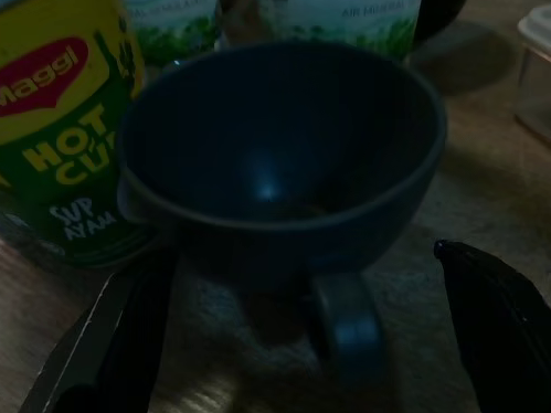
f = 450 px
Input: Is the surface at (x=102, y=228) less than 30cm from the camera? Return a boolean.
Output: True
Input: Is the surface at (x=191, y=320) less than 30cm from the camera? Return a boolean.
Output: True
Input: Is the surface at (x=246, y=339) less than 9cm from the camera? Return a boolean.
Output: False
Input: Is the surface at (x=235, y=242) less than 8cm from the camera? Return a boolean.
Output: False
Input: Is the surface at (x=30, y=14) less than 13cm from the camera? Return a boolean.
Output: True
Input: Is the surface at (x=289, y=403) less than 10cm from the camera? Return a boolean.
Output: False
